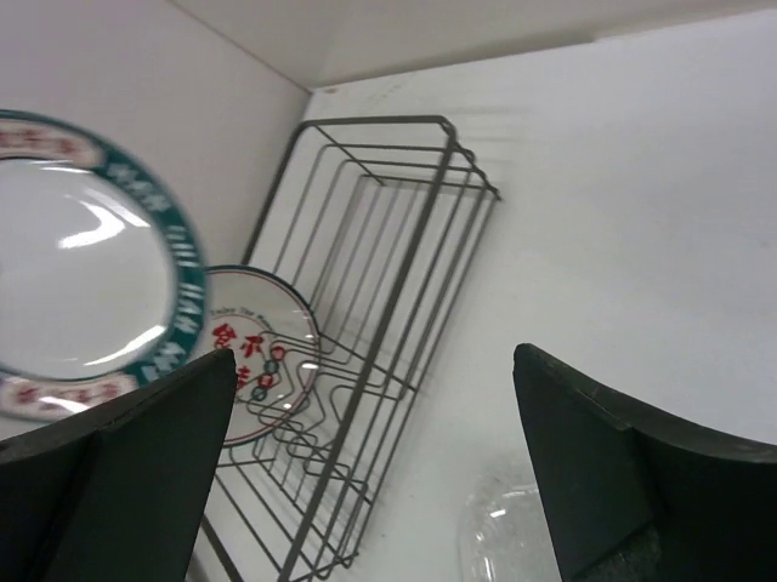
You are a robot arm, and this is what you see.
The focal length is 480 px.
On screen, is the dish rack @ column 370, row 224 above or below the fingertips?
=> above
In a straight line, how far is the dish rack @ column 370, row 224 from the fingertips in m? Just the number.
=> 0.430
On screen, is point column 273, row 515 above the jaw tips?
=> no
